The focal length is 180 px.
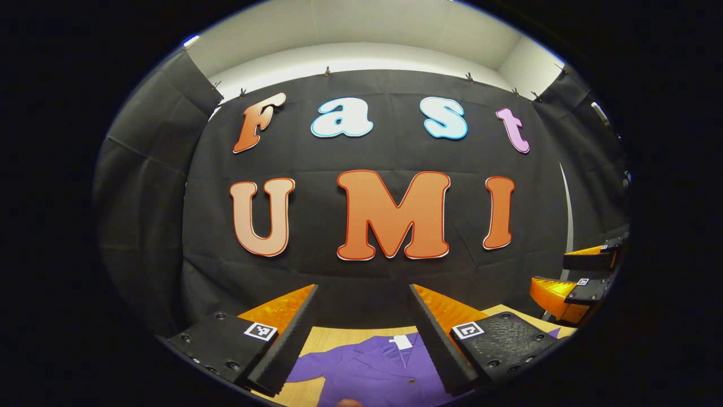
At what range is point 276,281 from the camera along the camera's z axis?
0.576 m

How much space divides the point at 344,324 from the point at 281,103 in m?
1.083

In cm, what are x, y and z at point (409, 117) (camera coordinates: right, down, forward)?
(17.6, -37.7, 55.6)

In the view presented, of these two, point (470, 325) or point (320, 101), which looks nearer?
point (470, 325)

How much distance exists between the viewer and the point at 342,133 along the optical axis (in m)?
0.583

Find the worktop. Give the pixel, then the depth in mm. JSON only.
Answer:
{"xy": [316, 342], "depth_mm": 488}

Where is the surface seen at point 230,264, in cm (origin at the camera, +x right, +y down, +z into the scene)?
(-54.4, 25.9, 57.5)

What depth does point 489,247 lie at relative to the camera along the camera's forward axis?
510 millimetres

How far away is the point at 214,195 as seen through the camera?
587 millimetres

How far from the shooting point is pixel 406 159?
0.555 m

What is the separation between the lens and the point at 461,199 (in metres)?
0.521

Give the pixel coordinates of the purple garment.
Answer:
(372, 370)

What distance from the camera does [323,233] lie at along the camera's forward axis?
1.859 ft

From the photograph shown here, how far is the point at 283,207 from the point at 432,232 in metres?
0.498

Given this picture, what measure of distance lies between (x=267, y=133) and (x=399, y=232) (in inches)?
25.63

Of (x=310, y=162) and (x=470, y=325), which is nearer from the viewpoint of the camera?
(x=470, y=325)

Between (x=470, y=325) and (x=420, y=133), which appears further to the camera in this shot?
(x=420, y=133)

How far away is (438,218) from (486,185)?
0.756ft

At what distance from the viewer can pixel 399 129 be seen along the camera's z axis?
0.562 m
